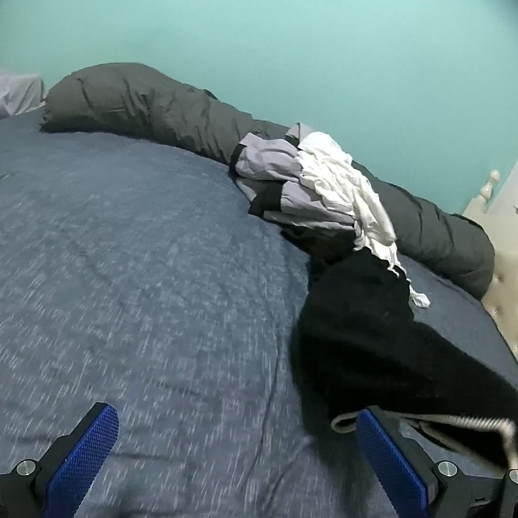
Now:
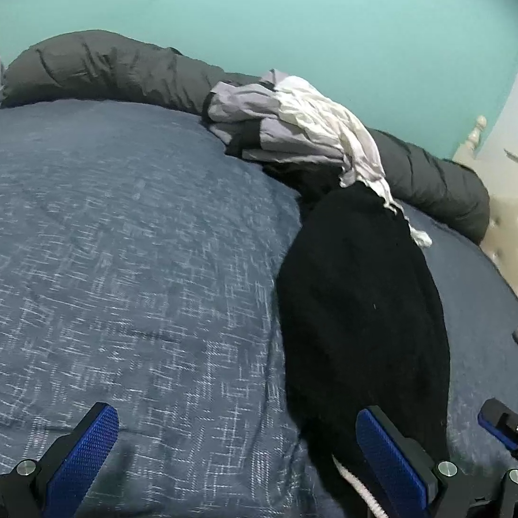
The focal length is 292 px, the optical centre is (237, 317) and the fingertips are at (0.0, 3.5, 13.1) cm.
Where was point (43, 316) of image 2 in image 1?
[100, 368]
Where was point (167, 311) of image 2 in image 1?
[195, 373]
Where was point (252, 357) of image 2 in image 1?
[254, 412]
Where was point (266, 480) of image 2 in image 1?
[255, 501]
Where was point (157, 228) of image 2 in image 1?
[187, 296]
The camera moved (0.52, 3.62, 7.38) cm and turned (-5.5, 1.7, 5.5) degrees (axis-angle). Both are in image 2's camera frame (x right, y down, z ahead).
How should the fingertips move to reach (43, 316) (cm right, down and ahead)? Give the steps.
In image 1: (100, 368)
Lens distortion: too large to triangulate
Estimated depth ≈ 16.7 cm
Right of the camera ≈ -13.2 cm
Down from the camera ≈ -0.1 cm
Offset = (right, down, depth) − fingertips = (-13.2, -0.1, 16.7) − (0.0, 3.5, 13.1) = (-13.2, -3.6, 3.6) cm
Is that point where the fingertips would close? no
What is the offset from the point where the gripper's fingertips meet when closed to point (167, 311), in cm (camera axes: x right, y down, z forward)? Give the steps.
In image 1: (195, 373)
Lens distortion: small
With the camera's turn undone = (195, 373) rotated by (5.5, -1.7, -5.5) degrees = (191, 349)
Parallax in y = 349 − 311 = 38 px
Pixels from centre = 349 − 317 = 32 px
Depth = (focal length × move down − pixels from centre × move ahead) ÷ parallax = (292 × 3.62 − 32 × 7.38) ÷ 38 = (1057.04 − 236.16) ÷ 38 = 820.88 ÷ 38 = 21.6 cm
Right of the camera ≈ -5.4 cm
Down from the camera ≈ -0.4 cm
Offset = (right, down, depth) − fingertips = (-5.4, -0.4, 21.6) − (0.0, 3.5, 13.1) = (-5.4, -3.9, 8.5) cm
Is that point where the fingertips would close? no
